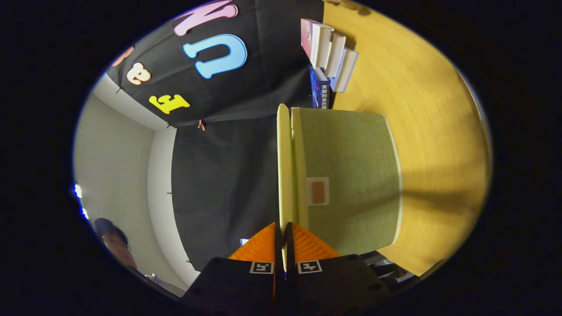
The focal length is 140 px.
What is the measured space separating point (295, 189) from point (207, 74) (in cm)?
90.9

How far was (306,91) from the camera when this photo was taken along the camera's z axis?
89.9 centimetres

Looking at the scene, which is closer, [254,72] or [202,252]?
[254,72]

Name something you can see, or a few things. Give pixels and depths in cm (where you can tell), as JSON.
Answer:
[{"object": "wooden table", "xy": [434, 109]}, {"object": "black cloth wall", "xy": [219, 176], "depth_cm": 105.1}, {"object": "person", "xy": [115, 241]}, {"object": "green fabric storage box", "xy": [351, 176], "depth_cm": 18.0}]

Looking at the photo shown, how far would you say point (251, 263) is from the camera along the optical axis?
6.4cm

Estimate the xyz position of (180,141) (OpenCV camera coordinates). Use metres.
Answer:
(-1.066, -0.258, 1.172)

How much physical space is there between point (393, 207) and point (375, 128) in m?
0.150

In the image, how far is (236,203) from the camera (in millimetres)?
1001

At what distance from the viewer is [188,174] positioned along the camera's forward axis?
42.52 inches

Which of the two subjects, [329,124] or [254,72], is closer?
[329,124]

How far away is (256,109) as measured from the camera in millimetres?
1071

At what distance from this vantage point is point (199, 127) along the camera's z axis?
116.6 centimetres

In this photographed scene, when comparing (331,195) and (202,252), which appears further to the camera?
(202,252)

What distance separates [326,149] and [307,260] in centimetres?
15.4

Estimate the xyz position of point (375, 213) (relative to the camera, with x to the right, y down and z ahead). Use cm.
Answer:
(13.0, 8.3, 16.8)

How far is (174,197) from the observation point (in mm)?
1064

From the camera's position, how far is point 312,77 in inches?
17.27

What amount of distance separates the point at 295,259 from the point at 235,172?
1.043 metres
